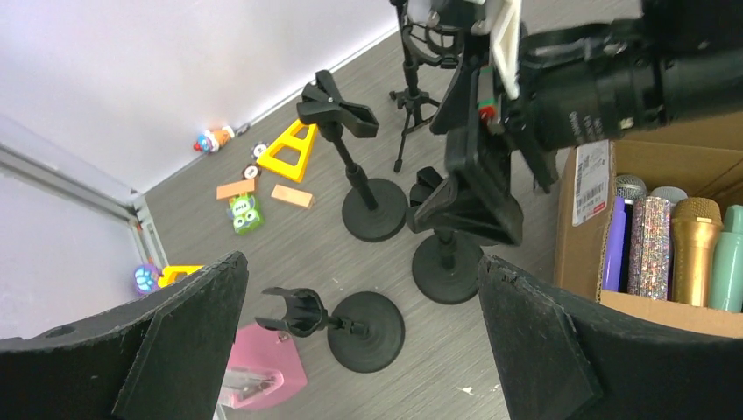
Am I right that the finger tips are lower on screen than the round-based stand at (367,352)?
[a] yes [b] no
[b] no
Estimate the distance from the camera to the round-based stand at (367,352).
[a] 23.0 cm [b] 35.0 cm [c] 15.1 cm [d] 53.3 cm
[d] 53.3 cm
